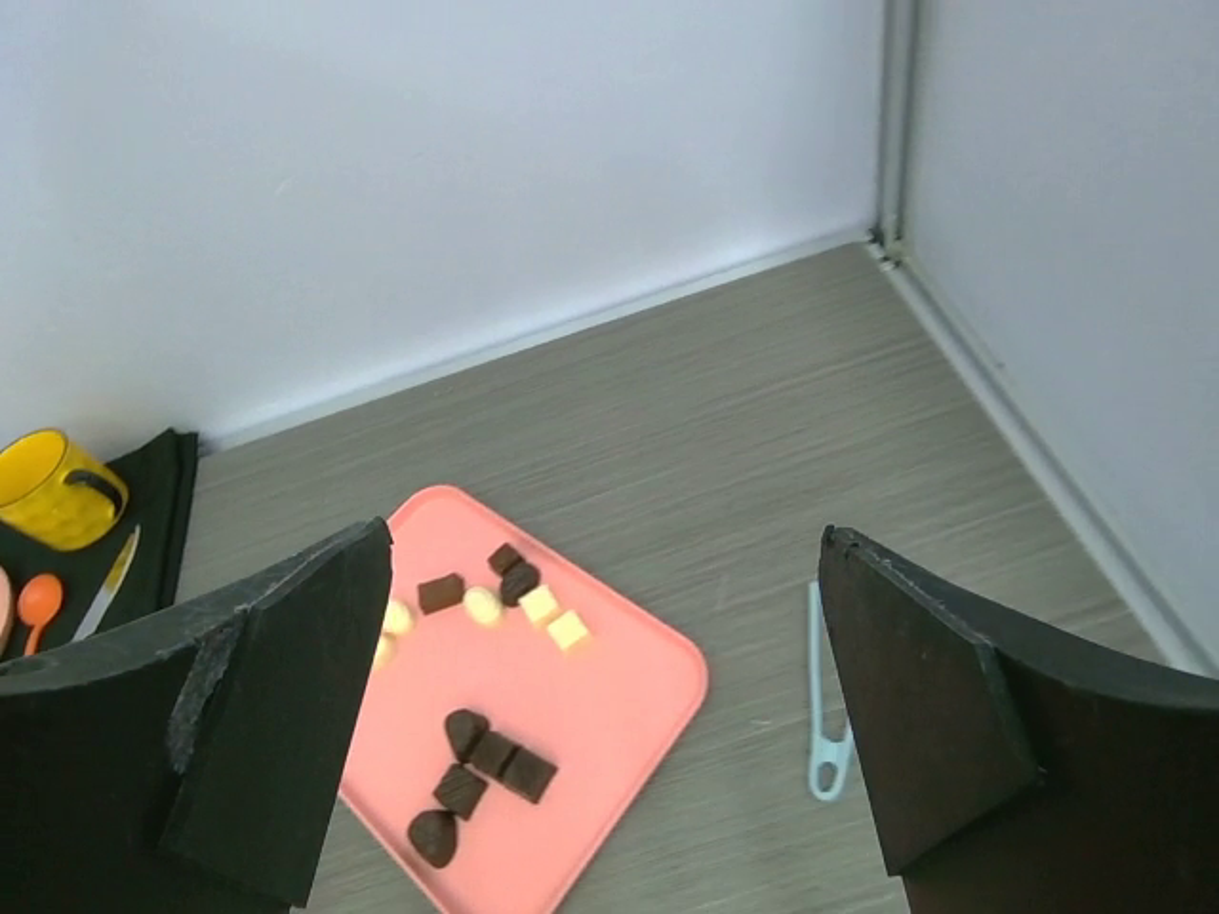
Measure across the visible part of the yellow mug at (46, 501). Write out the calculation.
Real size ≈ 8.5 cm
Opposite edges: (25, 531), (84, 452)
Apparent size = √((84 - 25)² + (531 - 452)²) = 99 px
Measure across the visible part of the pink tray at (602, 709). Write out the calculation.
Real size ≈ 22.2 cm
Opposite edges: (385, 848), (575, 568)
Apparent size = √((575 - 385)² + (848 - 568)²) = 338 px
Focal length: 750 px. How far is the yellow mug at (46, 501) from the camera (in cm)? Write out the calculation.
Distance from the camera = focal length × real size / apparent size = 750 × 8.5 / 99 = 64.4 cm
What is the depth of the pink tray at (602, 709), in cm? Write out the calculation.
Distance from the camera = focal length × real size / apparent size = 750 × 22.2 / 338 = 49.3 cm
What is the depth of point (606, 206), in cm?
67.6
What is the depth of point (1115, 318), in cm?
45.6
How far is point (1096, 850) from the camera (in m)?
0.066
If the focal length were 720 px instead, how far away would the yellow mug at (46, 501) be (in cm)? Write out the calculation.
Distance from the camera = focal length × real size / apparent size = 720 × 8.5 / 99 = 61.8 cm
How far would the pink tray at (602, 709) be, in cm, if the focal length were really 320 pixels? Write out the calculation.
Distance from the camera = focal length × real size / apparent size = 320 × 22.2 / 338 = 21.0 cm
